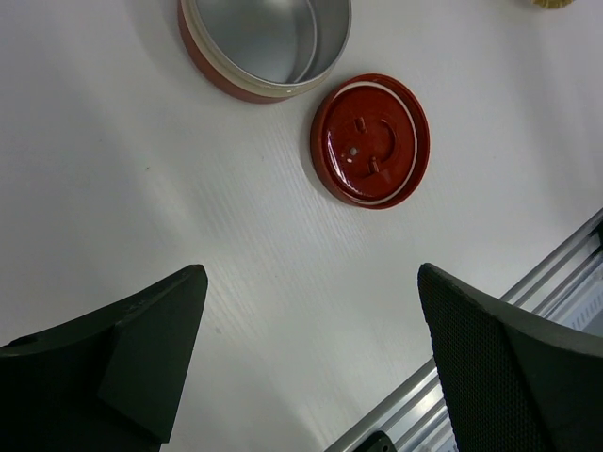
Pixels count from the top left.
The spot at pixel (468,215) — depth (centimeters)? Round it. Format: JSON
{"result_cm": 40}
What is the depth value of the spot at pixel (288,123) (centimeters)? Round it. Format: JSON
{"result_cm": 30}
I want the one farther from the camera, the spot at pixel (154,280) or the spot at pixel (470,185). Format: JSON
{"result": "spot at pixel (470,185)"}
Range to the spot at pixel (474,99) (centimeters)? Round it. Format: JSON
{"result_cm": 39}
